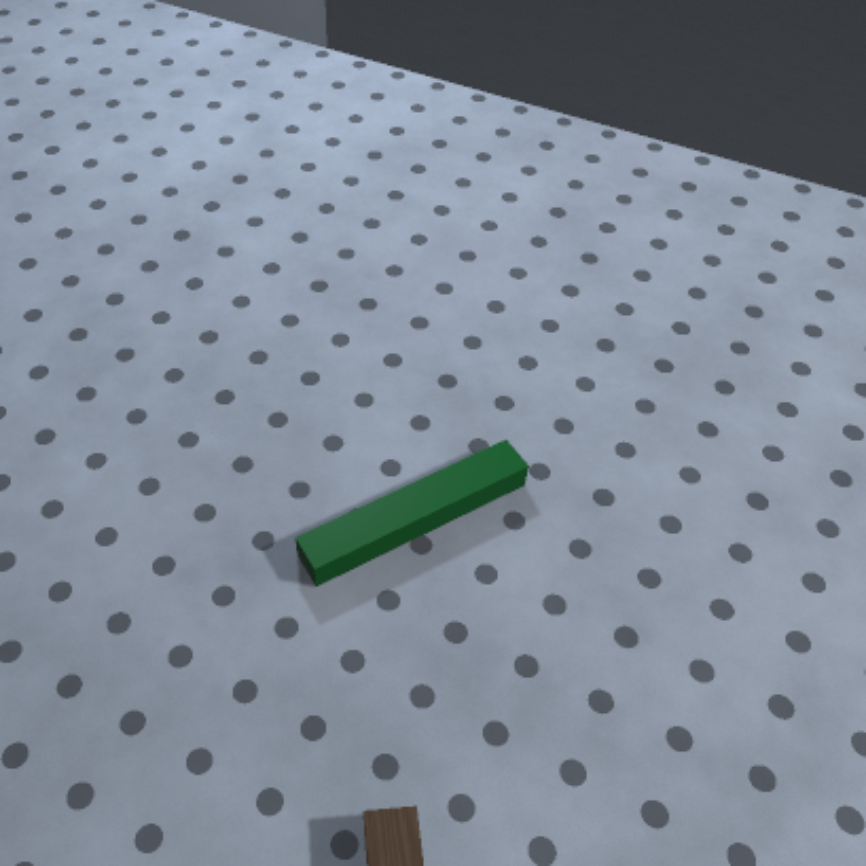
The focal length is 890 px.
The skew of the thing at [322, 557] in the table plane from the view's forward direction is 54 degrees.
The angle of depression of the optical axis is 51 degrees.
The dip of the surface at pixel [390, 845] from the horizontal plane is 0 degrees.
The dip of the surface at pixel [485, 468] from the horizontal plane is 0 degrees.
